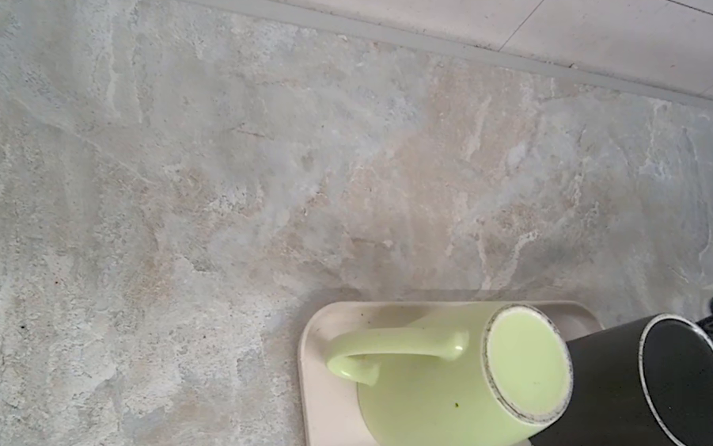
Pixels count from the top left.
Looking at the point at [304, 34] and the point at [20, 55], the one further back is the point at [304, 34].
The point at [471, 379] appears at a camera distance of 26 cm.
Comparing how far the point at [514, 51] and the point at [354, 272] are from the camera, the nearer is the point at [354, 272].
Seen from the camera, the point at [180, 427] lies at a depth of 27 cm.
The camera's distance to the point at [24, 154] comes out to 29 cm.
